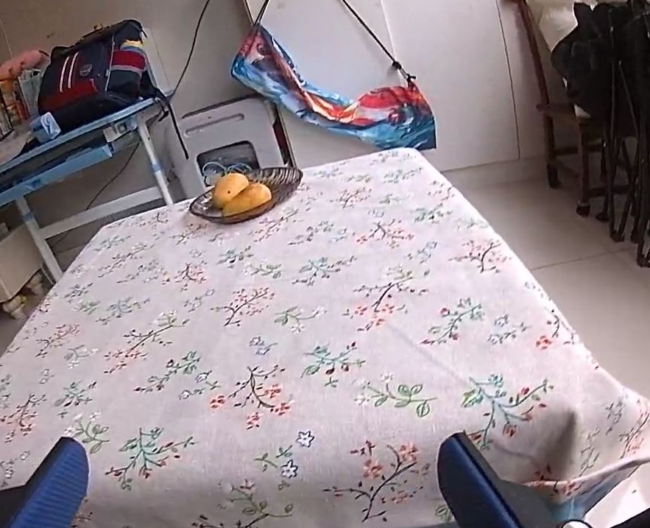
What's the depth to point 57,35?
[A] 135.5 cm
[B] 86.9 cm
[A] 135.5 cm
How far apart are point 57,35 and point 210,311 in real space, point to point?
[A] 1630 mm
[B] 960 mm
[A] 1630 mm
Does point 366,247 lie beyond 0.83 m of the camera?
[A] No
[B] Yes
[A] No
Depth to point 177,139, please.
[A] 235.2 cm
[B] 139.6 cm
[B] 139.6 cm
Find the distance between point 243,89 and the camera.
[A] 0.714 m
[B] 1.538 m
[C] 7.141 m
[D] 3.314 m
[B] 1.538 m
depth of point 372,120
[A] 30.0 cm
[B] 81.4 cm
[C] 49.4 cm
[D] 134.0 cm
[D] 134.0 cm
